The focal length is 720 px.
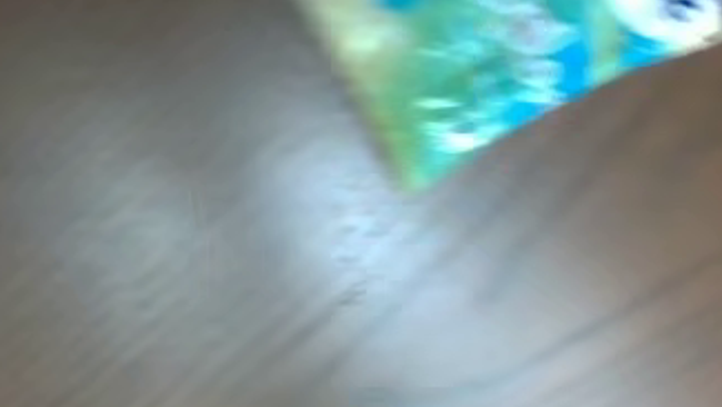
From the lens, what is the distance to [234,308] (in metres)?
0.193

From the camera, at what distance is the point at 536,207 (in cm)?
20.4

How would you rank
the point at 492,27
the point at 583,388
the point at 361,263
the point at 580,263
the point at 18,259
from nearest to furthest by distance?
the point at 492,27
the point at 18,259
the point at 361,263
the point at 580,263
the point at 583,388

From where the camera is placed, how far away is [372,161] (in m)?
0.180

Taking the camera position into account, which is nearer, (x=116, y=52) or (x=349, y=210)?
(x=116, y=52)

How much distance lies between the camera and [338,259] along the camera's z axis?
0.194 metres

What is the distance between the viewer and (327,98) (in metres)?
0.167

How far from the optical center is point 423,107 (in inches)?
5.86

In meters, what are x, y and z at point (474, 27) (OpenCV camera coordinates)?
(0.022, -0.034, 0.140)

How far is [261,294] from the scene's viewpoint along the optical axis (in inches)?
7.61

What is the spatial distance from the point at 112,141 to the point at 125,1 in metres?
0.032

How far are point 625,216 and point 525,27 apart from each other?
94 mm

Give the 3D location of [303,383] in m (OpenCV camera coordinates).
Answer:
(-0.018, 0.055, 0.218)

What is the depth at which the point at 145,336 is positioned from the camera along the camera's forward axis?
0.626 ft

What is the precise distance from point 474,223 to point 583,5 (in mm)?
73

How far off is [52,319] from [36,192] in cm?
3.8

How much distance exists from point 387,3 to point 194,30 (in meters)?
0.042

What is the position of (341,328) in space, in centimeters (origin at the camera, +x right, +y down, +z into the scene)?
(-0.6, 3.6, 20.9)

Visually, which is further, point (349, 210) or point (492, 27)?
point (349, 210)

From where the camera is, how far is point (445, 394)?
239 millimetres

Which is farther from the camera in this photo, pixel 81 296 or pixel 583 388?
pixel 583 388

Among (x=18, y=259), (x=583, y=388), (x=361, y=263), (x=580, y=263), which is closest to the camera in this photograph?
(x=18, y=259)

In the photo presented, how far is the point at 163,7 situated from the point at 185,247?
0.200 feet
